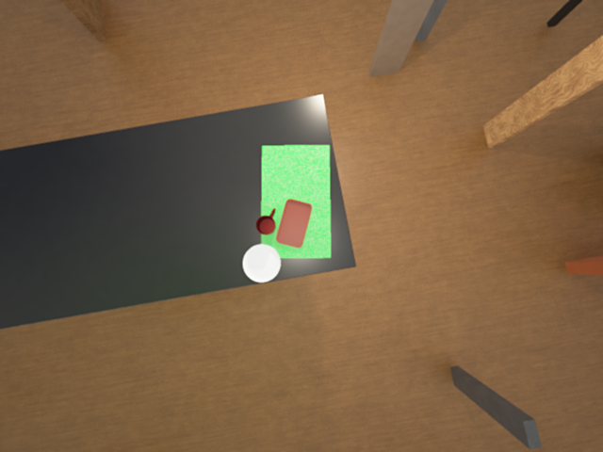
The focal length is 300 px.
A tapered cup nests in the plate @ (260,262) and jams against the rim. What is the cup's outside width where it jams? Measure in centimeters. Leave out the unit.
13.4
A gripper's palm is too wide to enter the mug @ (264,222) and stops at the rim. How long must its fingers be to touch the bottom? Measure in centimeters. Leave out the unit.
5.6
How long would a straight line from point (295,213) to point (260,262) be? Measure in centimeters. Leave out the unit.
22.3
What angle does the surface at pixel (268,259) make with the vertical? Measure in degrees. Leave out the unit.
90
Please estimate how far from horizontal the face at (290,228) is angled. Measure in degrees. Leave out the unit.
0
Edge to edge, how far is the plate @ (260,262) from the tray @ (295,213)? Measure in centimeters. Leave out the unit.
2.7
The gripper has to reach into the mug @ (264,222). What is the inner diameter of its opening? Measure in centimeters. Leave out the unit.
6.8
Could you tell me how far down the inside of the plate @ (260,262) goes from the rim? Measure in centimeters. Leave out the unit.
1.0
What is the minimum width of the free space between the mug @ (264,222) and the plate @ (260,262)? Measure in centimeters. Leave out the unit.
3.6
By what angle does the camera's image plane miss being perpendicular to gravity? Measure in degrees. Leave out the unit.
6
